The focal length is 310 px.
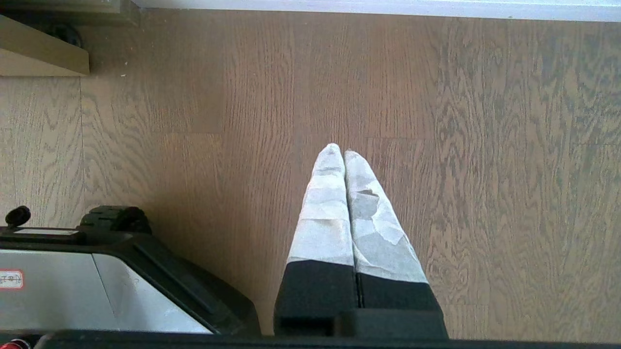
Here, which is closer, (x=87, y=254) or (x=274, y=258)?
(x=87, y=254)

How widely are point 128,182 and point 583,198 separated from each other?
823mm

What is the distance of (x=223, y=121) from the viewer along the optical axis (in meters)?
0.54

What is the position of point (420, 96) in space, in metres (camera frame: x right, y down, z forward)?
(0.190, -0.138, 0.538)

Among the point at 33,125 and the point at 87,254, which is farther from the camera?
the point at 33,125

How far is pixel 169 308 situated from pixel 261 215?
0.813 ft

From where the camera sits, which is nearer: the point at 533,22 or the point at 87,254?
the point at 87,254

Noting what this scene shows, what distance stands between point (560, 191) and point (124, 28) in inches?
32.31

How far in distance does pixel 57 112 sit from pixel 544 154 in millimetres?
863

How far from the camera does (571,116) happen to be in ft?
1.78

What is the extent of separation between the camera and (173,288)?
1.118 feet

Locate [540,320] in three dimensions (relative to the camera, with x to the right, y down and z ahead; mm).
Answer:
(438, 274, 585)

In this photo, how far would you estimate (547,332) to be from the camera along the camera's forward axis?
0.59 m

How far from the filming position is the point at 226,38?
0.53 meters

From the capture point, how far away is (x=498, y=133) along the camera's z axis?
54.3 cm

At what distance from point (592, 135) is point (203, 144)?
0.69 metres

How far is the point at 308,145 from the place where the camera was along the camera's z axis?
54.8 centimetres

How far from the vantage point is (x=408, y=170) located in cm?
55.0

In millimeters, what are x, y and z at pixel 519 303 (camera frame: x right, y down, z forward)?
(394, 239, 581)

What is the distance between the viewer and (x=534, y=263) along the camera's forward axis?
574 mm

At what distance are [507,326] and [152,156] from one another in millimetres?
729
